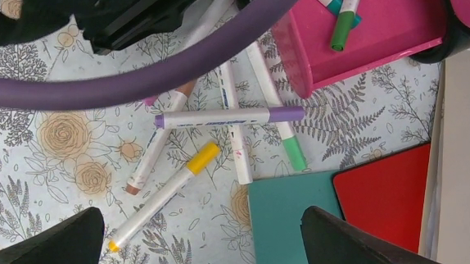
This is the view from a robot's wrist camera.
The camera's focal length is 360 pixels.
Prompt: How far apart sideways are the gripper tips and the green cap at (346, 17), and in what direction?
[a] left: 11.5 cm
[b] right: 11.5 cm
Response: b

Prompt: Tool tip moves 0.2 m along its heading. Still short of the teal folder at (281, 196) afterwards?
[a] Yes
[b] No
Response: b

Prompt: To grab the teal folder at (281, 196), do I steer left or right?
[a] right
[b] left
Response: a

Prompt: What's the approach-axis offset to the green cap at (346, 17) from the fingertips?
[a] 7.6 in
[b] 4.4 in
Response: a

